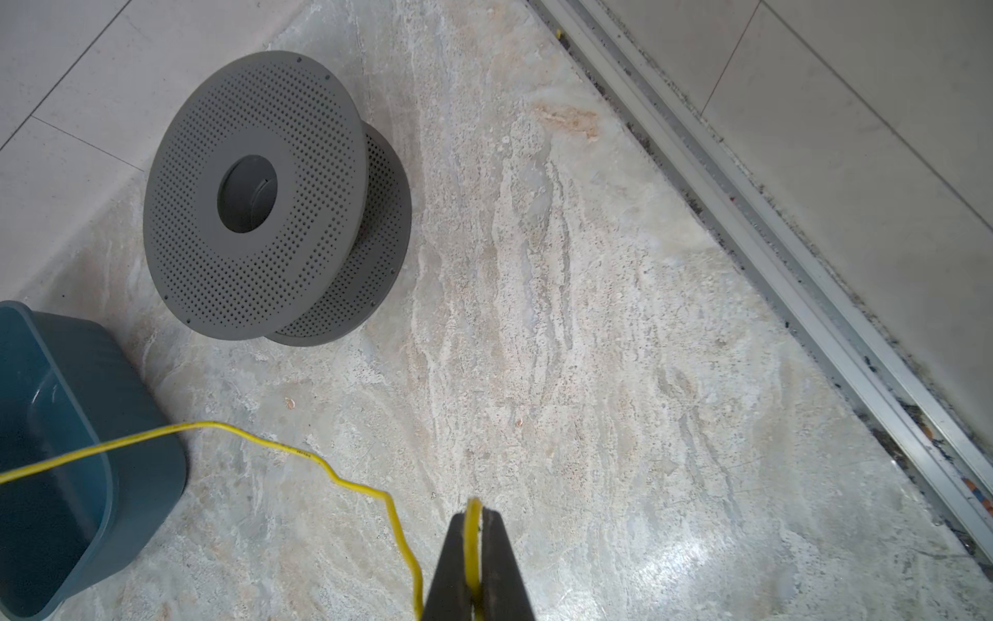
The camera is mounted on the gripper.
Prompt: Report the vector from the camera to the spool as three numbers in mm, with axes x right, y down, z forward.
Response: [-141, -92, 245]

